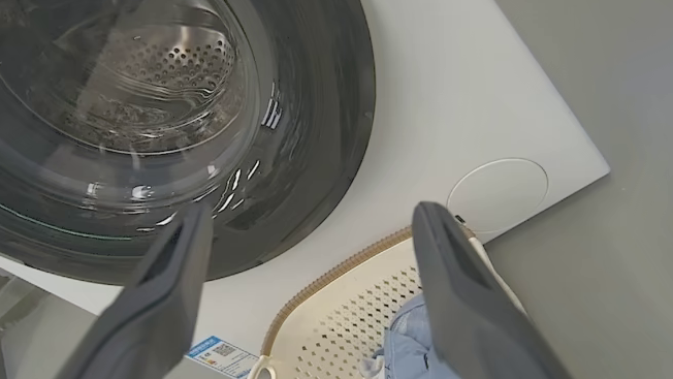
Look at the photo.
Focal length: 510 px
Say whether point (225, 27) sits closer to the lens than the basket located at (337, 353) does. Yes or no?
Yes.

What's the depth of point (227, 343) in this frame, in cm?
68.7cm.

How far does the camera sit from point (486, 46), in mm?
426mm.

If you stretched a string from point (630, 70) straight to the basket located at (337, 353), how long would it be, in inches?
18.8in.

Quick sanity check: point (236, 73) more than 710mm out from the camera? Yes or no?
No.

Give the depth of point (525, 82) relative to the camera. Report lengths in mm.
454mm.

